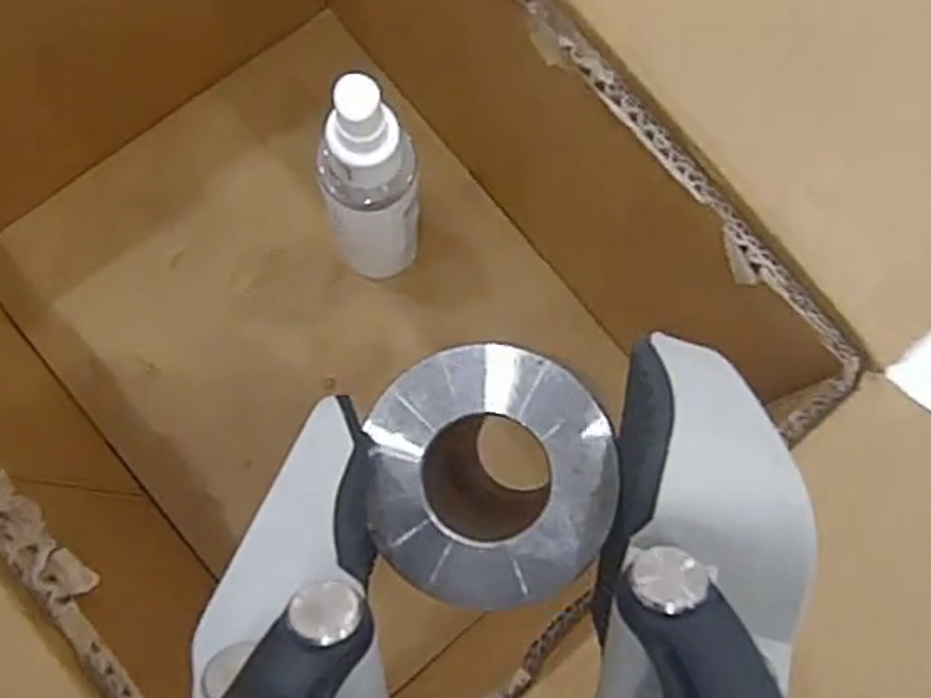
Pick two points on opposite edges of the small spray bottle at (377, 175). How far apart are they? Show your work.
Real span ≈ 3.9 cm
Endpoints: (317, 181), (418, 171)
Span in pixels = √((418 - 317)² + (181 - 171)²) = 101 px
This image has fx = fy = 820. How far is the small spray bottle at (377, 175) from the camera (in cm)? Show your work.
Depth = focal length · real span / span in pixels = 820 · 3.9 / 101 = 31.7 cm
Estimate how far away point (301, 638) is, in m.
0.085
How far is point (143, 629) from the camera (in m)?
0.266
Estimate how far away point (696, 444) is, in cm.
9.9
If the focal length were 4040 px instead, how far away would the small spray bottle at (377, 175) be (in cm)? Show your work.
Depth = focal length · real span / span in pixels = 4040 · 3.9 / 101 = 156.0 cm
